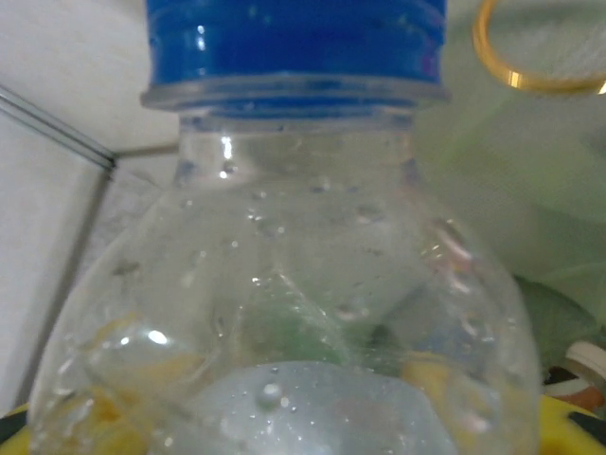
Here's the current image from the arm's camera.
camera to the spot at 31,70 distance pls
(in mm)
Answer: It's about 528 millimeters away.
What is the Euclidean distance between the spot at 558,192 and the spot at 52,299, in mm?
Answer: Roughly 799 millimeters in a straight line.
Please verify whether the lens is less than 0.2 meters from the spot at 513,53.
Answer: Yep.
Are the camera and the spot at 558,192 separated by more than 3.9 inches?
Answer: Yep.
